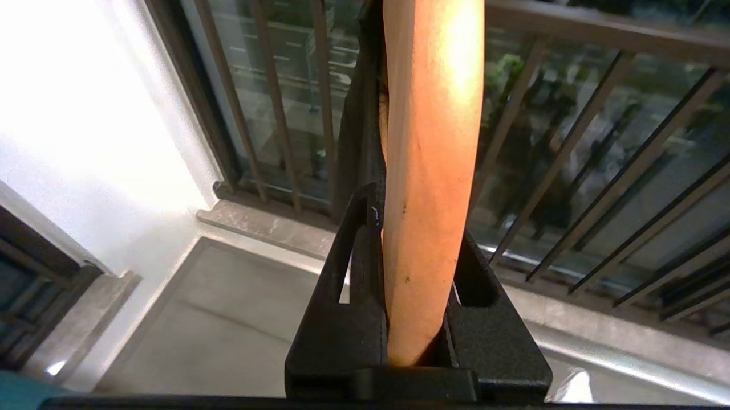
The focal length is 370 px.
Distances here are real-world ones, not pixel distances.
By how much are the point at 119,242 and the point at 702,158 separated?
57.49 inches

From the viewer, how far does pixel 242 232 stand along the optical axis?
1330mm

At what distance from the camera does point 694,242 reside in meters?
0.86

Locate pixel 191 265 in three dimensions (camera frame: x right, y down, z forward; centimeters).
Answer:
(-69.9, 23.7, 151.5)

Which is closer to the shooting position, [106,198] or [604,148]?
[604,148]

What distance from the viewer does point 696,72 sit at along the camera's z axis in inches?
22.37

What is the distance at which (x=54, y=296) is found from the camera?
111.1 cm

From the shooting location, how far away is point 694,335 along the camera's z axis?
1.07 meters

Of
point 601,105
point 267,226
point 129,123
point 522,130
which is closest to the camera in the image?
point 601,105

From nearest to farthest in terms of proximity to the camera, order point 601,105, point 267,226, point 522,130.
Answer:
point 601,105
point 522,130
point 267,226

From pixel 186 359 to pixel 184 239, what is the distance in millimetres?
436

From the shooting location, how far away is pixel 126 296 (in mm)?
1216

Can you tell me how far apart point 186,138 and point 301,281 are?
68.2 cm

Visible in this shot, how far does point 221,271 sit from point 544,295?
3.937 feet

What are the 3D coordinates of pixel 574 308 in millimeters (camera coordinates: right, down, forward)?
(657, 317, 1154)

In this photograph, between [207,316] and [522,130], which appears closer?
[522,130]

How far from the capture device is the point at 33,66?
0.73m

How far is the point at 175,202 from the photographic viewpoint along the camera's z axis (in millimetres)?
1280

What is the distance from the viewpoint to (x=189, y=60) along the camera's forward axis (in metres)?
0.93

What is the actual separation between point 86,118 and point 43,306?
0.62 m

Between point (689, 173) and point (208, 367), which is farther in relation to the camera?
point (208, 367)

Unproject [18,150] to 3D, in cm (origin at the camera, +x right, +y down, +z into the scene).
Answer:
(-71.7, -11.7, 77.6)

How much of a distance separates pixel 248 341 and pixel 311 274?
0.33 metres
